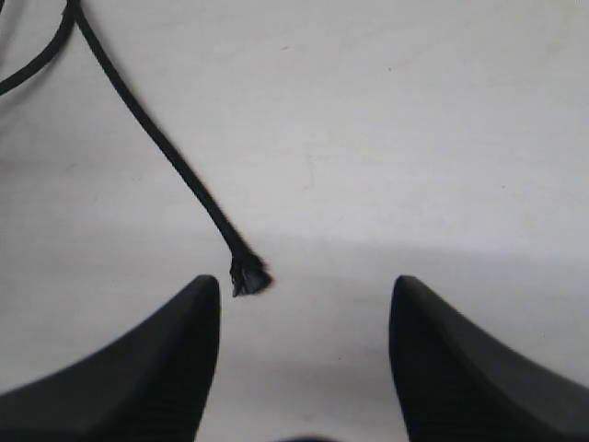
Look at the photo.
1. What distance separates the spot at pixel column 396, row 30 from the camera (millimeters)? Digits only.
238
2. please estimate depth for the spot at pixel column 33, row 238
Measure in millimeters. Digits only.
287
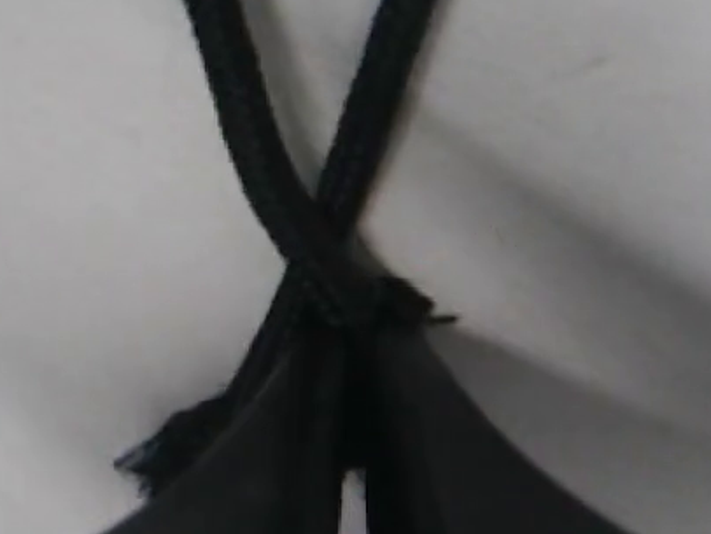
3. What distance separates the spot at pixel column 11, row 32 from the camera (millimeters)? Digits only.
127
4. please estimate depth for the spot at pixel column 284, row 123
Measure in millimeters. Digits only.
119
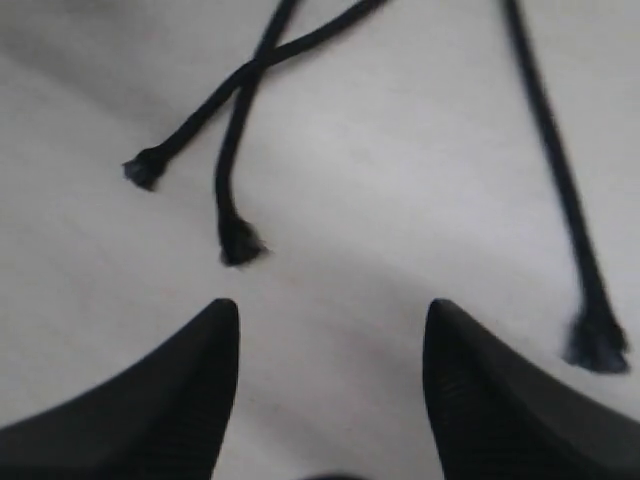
5. What distance separates the spot at pixel column 373, row 450 from the camera (millimeters)? Digits only.
219
6. please estimate depth for the spot at pixel column 307, row 225
Measure in millimeters. Digits only.
237
